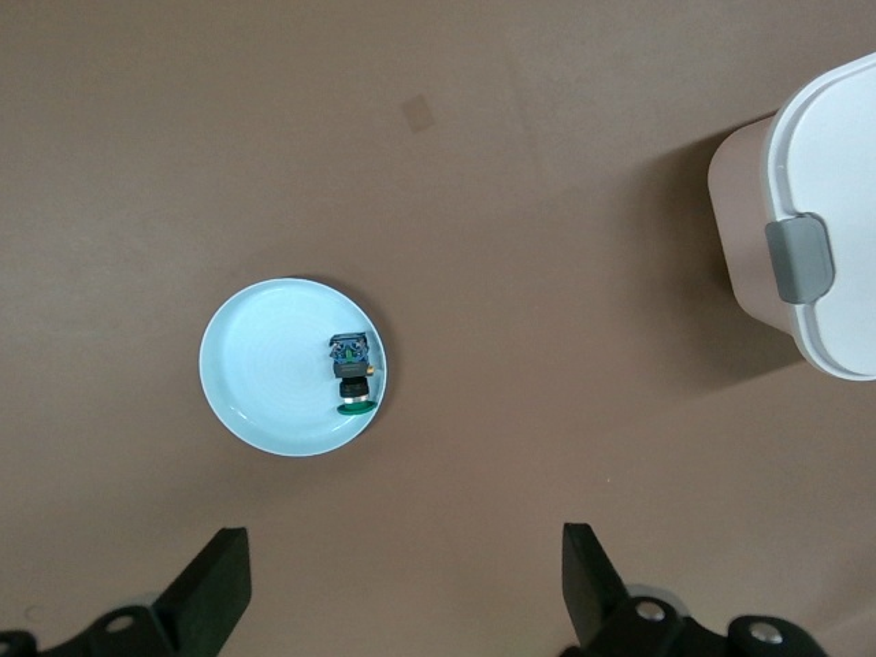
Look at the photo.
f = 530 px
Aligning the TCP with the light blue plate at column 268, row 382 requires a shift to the left.
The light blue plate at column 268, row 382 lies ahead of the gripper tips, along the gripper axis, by 378 mm.
